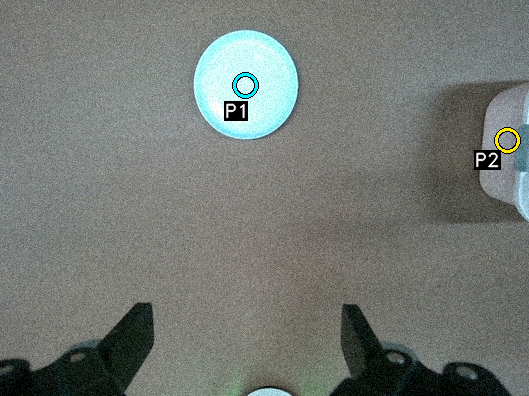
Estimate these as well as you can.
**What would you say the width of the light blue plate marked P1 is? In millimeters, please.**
Around 186 millimetres

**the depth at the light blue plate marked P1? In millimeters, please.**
Around 573 millimetres

